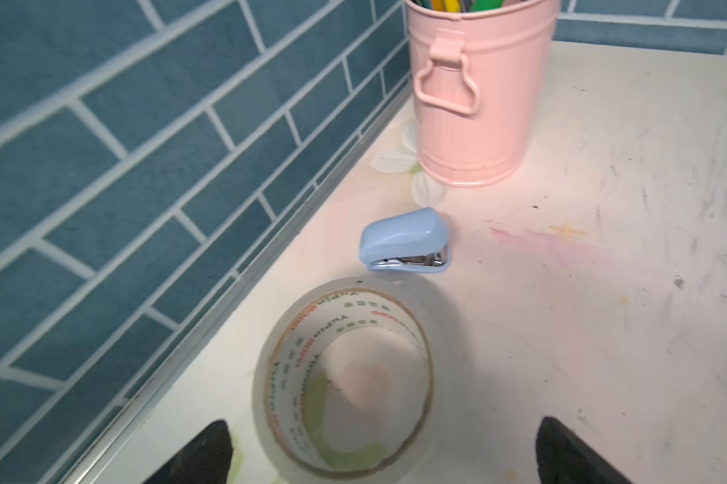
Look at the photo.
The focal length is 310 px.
<question>depth of the white tape roll
Reply in plain English.</question>
<answer>In camera coordinates, the white tape roll has a depth of 0.179 metres.</answer>
<question>Width across the blue stapler, please. Reply in plain English.</question>
<answer>To fit around the blue stapler, the fingers should spread 0.058 metres.</answer>
